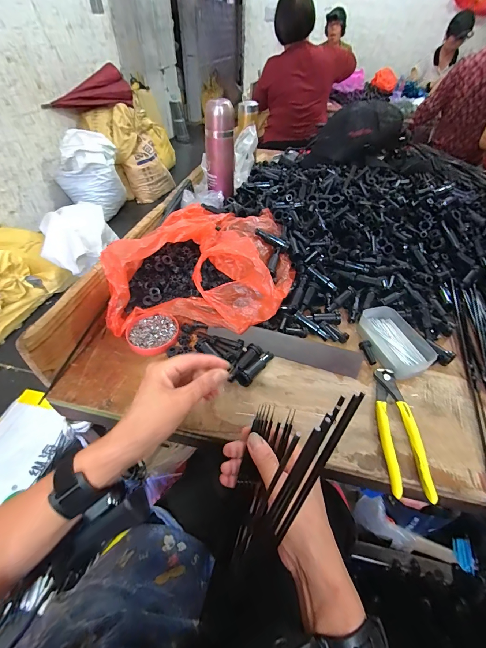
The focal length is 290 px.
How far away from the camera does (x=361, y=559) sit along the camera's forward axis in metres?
0.757

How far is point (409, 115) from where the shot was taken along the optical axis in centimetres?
192.8

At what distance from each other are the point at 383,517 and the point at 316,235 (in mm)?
748

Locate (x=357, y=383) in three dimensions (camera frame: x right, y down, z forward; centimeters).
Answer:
(16.7, 8.7, 42.0)

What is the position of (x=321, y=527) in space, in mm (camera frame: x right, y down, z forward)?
(67, 174, 246)

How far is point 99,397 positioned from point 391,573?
84.8cm

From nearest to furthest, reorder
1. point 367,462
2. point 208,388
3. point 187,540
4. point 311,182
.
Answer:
point 208,388 → point 367,462 → point 187,540 → point 311,182

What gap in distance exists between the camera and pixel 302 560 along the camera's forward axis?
239mm

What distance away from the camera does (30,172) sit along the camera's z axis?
84.18 inches

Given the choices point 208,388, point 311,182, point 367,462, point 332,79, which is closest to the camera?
point 208,388

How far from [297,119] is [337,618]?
6.830 ft

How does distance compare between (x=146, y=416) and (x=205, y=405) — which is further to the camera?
(x=205, y=405)

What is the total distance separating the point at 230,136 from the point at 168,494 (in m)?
0.705

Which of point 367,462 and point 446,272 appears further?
point 446,272

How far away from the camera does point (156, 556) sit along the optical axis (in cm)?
36.8

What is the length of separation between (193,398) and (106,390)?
17.1 centimetres

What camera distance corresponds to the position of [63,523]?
0.269 metres

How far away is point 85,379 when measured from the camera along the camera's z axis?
16.18 inches

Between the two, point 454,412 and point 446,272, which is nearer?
point 454,412

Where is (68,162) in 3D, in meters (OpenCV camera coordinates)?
(-1.276, -1.178, 2.104)

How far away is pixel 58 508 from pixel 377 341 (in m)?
0.454

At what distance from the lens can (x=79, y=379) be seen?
410mm

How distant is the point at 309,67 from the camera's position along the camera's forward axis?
57.41 inches
